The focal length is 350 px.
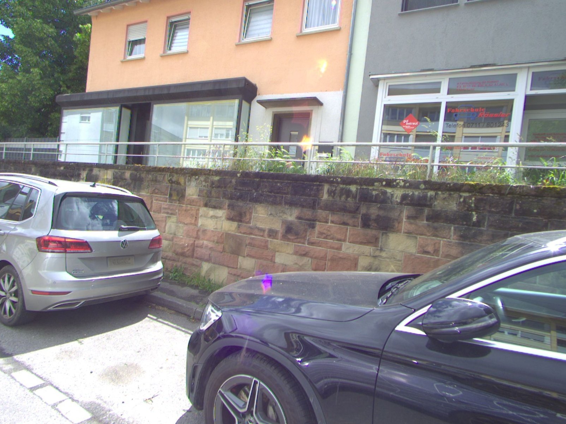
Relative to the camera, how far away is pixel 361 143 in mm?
4575

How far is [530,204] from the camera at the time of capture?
139 inches

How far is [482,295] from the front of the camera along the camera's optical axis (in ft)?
8.87

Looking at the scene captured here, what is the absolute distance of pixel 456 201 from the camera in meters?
3.87

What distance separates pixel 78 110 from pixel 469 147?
44.4 ft

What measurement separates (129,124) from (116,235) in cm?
958

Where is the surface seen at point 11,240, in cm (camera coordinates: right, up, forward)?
(-284, -29, 356)

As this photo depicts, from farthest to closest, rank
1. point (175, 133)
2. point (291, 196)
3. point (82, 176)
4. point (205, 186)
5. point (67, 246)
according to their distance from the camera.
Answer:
point (175, 133), point (82, 176), point (205, 186), point (291, 196), point (67, 246)

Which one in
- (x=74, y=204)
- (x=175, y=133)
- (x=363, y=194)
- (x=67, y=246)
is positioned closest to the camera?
(x=67, y=246)

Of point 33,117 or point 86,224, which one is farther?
point 33,117

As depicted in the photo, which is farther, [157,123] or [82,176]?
[157,123]

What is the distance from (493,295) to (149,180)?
549cm

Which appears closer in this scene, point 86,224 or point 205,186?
point 86,224

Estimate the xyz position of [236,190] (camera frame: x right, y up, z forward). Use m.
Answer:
(-0.72, 0.32, 5.32)

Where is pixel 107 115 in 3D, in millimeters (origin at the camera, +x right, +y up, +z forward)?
(-6155, 3270, 12132)

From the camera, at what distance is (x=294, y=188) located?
483 centimetres

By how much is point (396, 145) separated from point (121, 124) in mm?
10546

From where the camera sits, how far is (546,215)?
3477 millimetres

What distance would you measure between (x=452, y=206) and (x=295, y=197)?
1943 mm

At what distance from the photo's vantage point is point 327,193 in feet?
15.1

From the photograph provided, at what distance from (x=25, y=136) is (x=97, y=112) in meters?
5.50

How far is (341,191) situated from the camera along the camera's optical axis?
449 cm

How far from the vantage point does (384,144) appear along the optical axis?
4.43 metres
